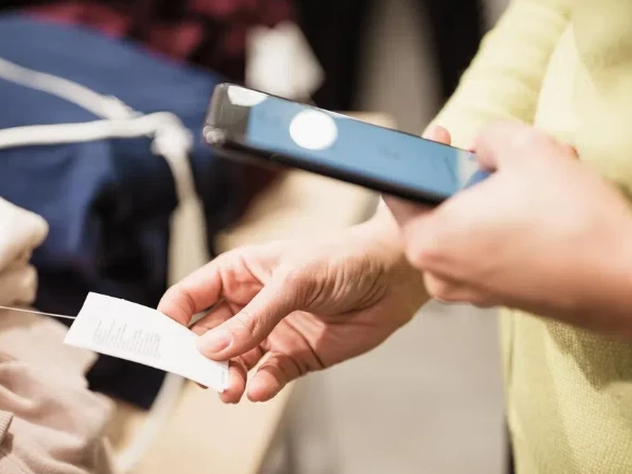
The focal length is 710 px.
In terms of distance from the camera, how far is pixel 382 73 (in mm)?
1578

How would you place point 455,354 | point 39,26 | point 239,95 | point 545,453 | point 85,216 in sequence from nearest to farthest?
point 239,95
point 545,453
point 85,216
point 39,26
point 455,354

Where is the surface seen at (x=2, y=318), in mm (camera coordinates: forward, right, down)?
(430, -193, 50)

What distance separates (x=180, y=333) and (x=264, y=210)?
405mm

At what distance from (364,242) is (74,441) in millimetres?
212

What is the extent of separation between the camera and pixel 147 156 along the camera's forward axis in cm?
61

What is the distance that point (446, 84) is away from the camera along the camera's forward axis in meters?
1.31

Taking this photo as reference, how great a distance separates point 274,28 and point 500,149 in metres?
0.71

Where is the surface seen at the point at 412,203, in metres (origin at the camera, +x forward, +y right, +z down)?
(0.33, 0.05, -0.02)

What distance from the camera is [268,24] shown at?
94cm

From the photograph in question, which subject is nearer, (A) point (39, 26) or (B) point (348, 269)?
(B) point (348, 269)

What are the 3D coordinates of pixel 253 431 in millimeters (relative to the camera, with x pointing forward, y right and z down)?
(558, -50, 154)

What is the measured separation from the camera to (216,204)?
707 millimetres

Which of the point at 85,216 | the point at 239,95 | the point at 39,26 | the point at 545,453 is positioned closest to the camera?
the point at 239,95

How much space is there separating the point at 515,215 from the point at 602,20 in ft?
0.36

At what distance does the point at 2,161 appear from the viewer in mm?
563

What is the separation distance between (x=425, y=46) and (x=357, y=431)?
0.81m

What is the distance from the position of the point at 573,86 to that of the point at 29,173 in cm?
41

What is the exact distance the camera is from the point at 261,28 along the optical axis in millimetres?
940

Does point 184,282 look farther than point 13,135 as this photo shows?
No

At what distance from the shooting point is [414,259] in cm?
32

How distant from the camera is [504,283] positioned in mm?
291

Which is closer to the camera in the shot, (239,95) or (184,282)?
(239,95)
